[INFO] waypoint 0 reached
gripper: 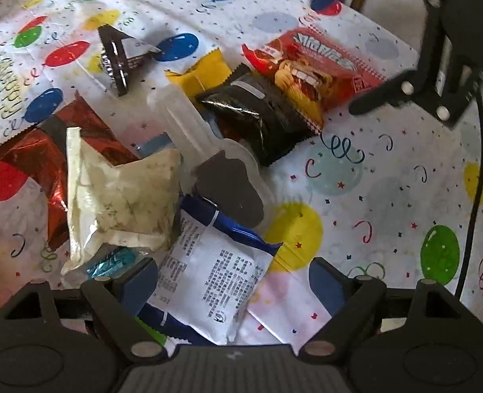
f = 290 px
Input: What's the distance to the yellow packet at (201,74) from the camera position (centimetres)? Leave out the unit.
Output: 21.5
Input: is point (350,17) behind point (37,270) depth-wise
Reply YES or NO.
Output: YES
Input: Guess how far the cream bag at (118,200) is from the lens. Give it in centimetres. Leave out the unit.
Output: 12.9
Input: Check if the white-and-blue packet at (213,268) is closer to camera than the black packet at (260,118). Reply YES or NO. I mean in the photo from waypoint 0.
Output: YES
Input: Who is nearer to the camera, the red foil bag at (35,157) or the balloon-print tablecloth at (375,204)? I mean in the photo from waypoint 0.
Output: red foil bag
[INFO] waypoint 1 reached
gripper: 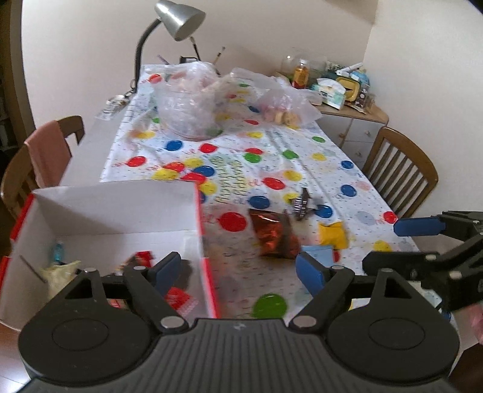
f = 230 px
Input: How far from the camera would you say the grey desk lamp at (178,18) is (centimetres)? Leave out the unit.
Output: 51.6
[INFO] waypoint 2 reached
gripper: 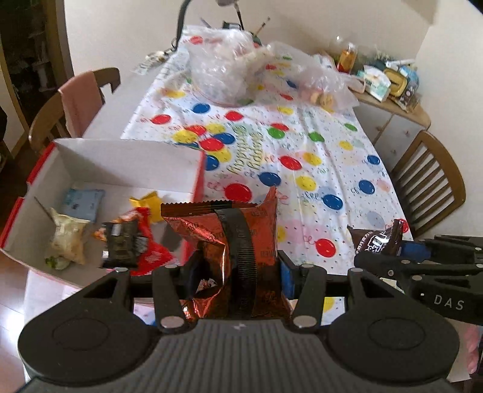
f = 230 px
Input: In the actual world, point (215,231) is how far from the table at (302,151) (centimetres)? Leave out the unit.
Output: 44.2
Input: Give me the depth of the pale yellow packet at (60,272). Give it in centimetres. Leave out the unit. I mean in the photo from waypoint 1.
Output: 21.5
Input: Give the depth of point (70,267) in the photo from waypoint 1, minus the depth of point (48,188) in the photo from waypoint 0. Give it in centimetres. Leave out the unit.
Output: 6.3
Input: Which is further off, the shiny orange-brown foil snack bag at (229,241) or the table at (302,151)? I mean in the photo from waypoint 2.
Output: table
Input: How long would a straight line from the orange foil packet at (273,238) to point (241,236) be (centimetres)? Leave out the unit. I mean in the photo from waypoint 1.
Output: 6.6
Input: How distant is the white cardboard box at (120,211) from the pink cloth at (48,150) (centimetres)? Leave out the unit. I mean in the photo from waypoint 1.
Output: 53.6
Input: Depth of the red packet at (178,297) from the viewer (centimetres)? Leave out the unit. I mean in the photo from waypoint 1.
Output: 24.8
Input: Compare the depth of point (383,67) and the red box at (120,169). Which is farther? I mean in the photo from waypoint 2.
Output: point (383,67)
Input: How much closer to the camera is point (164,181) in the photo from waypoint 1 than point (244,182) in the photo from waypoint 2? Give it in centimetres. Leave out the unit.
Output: 13.1
